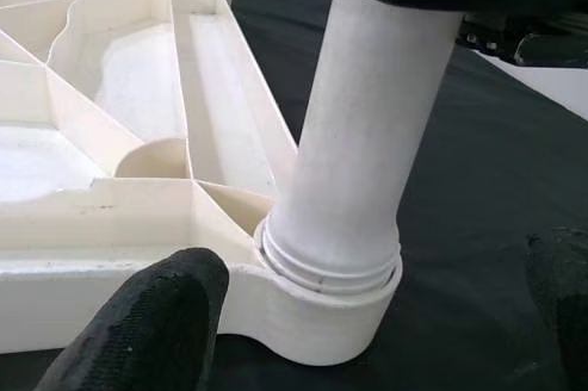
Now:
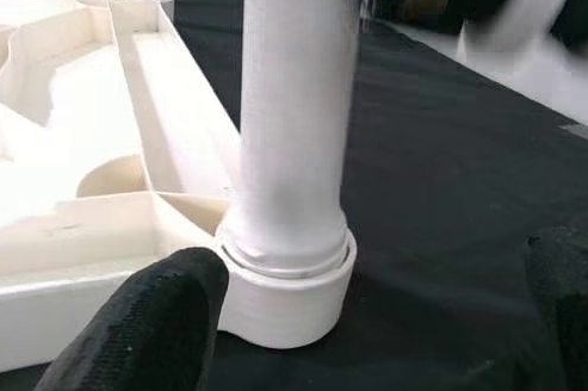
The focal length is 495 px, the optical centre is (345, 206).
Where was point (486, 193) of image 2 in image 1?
[526, 207]
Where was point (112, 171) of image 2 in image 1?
[155, 153]
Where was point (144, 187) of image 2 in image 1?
[185, 174]
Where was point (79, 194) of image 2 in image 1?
[118, 174]
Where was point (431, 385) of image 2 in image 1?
out of view
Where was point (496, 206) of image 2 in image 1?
[537, 222]
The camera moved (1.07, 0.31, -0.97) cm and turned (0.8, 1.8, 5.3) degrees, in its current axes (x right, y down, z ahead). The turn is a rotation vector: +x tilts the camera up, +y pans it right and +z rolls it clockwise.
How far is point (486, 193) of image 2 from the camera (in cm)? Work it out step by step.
In image 1: (526, 207)
Lens distortion: small
Without the rotation = (526, 207) rotated by (-0.8, -1.8, -5.3) degrees = (508, 198)
Shift in x = 508 - 486 = 22 px
Pixels from centre = 508 - 345 = 163 px
Depth = (focal length · move right - pixels from centre · move ahead) / shift = (495 · 1.07 - 163 · (-0.97)) / 22 = (529.65 - (-158.11)) / 22 = 687.76 / 22 = 31.3 cm
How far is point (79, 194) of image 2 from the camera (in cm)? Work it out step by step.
In image 1: (118, 174)
Lens distortion: small
Without the rotation = (118, 174) rotated by (-0.8, -1.8, -5.3) degrees = (97, 203)
Shift in x = 97 - 79 = 18 px
Pixels from centre = 97 - 345 = -248 px
Depth = (focal length · move right - pixels from centre · move ahead) / shift = (495 · 1.07 - (-248) · (-0.97)) / 18 = (529.65 - 240.56) / 18 = 289.09 / 18 = 16.1 cm
